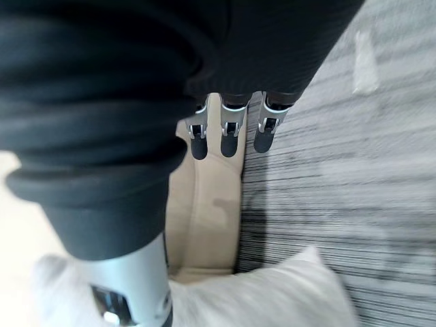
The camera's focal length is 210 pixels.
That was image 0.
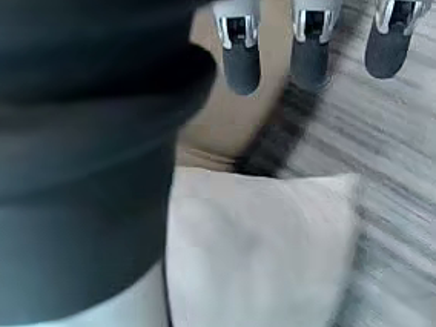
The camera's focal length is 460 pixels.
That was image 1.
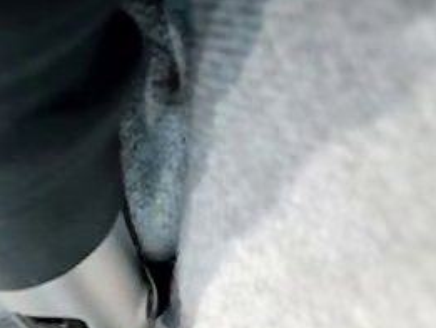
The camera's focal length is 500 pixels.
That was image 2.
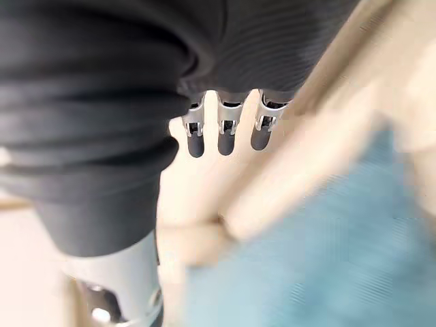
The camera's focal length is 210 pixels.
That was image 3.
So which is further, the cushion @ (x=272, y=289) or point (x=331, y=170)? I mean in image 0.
point (x=331, y=170)
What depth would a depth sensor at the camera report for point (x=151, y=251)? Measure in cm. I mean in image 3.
7
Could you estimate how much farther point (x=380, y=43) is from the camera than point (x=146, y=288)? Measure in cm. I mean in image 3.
7
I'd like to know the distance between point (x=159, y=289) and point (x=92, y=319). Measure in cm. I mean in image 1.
1
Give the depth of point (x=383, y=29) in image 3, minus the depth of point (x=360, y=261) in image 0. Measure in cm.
-18
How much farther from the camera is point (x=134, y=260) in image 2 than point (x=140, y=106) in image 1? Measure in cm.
3
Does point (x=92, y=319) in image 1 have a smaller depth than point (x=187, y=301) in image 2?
yes
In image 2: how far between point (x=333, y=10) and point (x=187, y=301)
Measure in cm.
5
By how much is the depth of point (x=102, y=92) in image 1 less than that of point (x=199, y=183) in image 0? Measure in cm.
30
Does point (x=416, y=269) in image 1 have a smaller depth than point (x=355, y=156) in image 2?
no
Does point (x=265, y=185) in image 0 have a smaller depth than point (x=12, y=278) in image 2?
no
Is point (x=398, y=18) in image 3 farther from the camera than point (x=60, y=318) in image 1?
yes
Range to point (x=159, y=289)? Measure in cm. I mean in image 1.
8
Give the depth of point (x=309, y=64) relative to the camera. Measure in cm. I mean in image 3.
8
